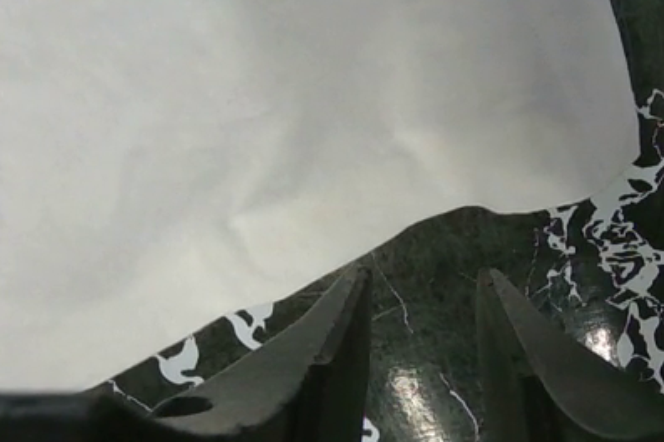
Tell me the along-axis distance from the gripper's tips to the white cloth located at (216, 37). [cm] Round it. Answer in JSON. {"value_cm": 8}
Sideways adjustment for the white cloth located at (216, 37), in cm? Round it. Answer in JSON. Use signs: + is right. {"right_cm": -6}
